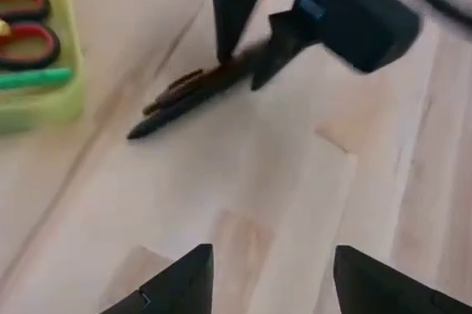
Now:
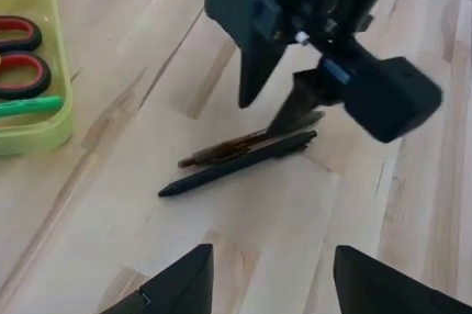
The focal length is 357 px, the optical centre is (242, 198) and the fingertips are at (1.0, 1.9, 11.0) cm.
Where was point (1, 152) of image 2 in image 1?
[9, 125]
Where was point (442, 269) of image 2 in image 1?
[460, 256]
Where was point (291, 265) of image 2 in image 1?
[306, 247]
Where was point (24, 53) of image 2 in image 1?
[34, 23]
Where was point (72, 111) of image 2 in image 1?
[83, 83]
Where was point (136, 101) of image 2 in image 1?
[149, 74]
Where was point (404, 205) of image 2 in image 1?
[422, 189]
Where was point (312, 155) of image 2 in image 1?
[328, 134]
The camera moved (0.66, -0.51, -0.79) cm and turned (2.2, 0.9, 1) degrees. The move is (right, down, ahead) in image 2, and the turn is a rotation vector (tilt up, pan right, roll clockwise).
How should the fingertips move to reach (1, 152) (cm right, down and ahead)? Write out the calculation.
Match in image 1: (9, 125)
Lens distortion: small
Without the rotation = (9, 125) rotated by (-2.2, -0.9, -1) degrees = (1, 143)
Disparity in y = 143 − 152 = -9 px, too small to triangulate
Estimated depth ≈ 23.4 cm
Right of the camera ≈ -16.0 cm
Down from the camera ≈ -3.1 cm
Offset = (right, down, depth) − fingertips = (-16.0, -3.1, 23.4) − (1.0, 1.9, 11.0) = (-17.0, -5.0, 12.4) cm
Is that point where the fingertips would close? no
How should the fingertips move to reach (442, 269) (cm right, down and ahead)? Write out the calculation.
Match in image 1: (460, 256)
Lens distortion: small
Without the rotation = (460, 256) rotated by (-2.2, -0.9, -1) degrees = (455, 266)
Disparity in x = 455 − 442 = 13 px
Pixels from centre = 455 − 242 = 213 px
Depth = (focal length × move right − pixels from centre × move ahead) / disparity = (357 × 0.66 − 213 × (-0.79)) / 13 = (235.62 − (-168.27)) / 13 = 403.89 / 13 = 31.1 cm
Right of the camera ≈ 17.7 cm
Down from the camera ≈ 6.3 cm
Offset = (right, down, depth) − fingertips = (17.7, 6.3, 31.1) − (1.0, 1.9, 11.0) = (16.7, 4.4, 20.1) cm
Is that point where the fingertips would close? no
